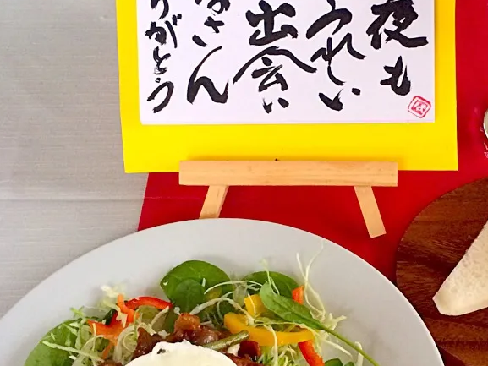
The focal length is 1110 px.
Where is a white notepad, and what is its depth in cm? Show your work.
Location: (284, 15)
Endpoints: (137, 15), (434, 20)
Span in pixels = √((434 - 137)² + (20 - 15)²) = 297 px
Actual span ≈ 18.7 cm
Depth = focal length × actual span / span in pixels = 1110 × 18.7 / 297 = 69.9 cm
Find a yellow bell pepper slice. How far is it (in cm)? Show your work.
Location: (265, 332)
Endpoints: (224, 323), (313, 339)
Span in pixels = √((313 - 224)² + (339 - 323)²) = 90 px
Actual span ≈ 5.4 cm
Depth = focal length × actual span / span in pixels = 1110 × 5.4 / 90 = 66.6 cm
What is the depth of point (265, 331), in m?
0.667
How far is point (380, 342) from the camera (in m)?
0.662
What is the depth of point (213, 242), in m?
0.698
